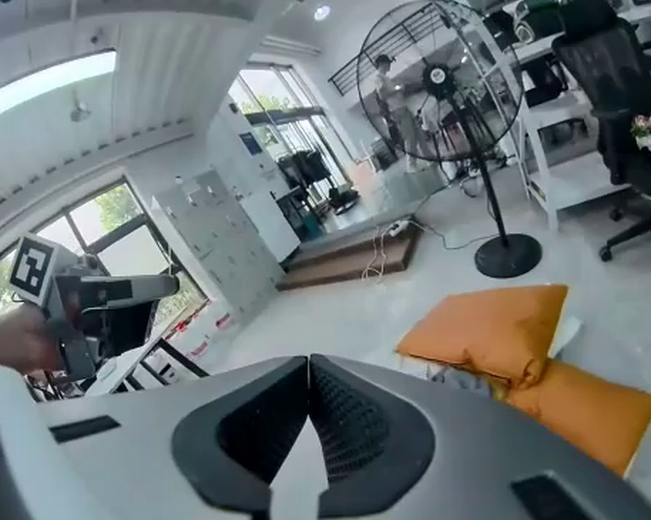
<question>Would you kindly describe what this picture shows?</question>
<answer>It shows a tilted view of a bright white room with large windows, a standing fan, an office chair and some cushions, with a gripper's dark jaws in the foreground.</answer>
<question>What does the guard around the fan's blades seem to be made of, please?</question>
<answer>It seems to be made of metal wire.</answer>
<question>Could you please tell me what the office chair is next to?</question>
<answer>A white shelving unit or desk</answer>
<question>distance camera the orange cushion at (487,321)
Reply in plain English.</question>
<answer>The orange cushion at (487,321) sits about 0.58 m away.</answer>
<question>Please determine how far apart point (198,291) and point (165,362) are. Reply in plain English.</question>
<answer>~1.15 m</answer>
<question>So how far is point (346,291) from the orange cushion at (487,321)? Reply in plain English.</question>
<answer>Looks like 1.42 m.</answer>
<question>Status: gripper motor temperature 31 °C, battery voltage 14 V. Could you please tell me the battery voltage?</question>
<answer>The battery voltage is 14 V.</answer>
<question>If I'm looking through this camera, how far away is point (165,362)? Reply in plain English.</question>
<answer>Estimated at 1.94 m.</answer>
